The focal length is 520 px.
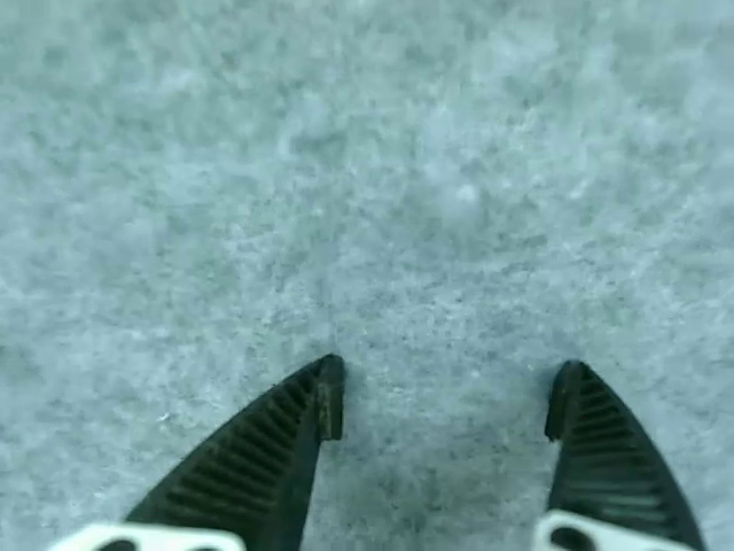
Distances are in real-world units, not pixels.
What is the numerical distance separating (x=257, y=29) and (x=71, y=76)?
0.114 feet

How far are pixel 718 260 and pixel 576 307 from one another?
0.096ft

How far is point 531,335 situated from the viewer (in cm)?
11.3

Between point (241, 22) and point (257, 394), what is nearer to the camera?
point (241, 22)

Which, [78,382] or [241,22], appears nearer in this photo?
[241,22]

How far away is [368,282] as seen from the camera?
10.8 cm

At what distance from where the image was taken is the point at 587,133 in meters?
0.096

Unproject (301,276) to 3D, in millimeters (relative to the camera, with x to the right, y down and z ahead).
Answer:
(-17, 0, 108)

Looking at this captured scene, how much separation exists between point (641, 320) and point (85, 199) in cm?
11.7

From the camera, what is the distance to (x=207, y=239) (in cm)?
10.5

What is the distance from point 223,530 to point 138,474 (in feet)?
0.213

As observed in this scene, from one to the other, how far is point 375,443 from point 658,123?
9.1cm

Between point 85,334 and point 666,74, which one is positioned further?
point 85,334

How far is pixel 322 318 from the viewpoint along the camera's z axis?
11.2cm

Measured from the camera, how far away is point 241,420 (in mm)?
98

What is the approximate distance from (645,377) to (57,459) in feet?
0.466

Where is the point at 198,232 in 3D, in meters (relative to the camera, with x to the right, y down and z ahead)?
(-0.037, -0.009, 0.104)

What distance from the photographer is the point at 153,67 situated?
92 millimetres

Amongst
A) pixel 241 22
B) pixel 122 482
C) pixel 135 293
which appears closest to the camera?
pixel 241 22

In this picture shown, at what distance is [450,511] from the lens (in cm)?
13.4

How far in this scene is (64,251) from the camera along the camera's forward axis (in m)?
0.106

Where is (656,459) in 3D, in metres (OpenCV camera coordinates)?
(0.046, 0.031, 0.087)

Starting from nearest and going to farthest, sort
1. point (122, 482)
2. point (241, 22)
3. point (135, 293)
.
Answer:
1. point (241, 22)
2. point (135, 293)
3. point (122, 482)
